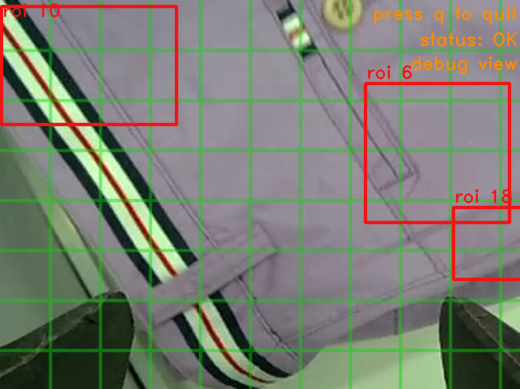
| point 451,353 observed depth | 136 millimetres |
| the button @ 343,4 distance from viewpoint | 225 millimetres |
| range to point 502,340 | 108 millimetres |
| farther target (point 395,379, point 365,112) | point 395,379 |
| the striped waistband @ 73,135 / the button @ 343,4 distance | 102 millimetres |
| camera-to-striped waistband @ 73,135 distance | 225 millimetres |
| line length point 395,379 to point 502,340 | 169 millimetres |
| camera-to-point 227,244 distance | 225 millimetres |
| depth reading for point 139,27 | 227 millimetres |
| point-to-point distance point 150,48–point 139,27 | 8 millimetres |
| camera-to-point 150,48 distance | 227 millimetres |
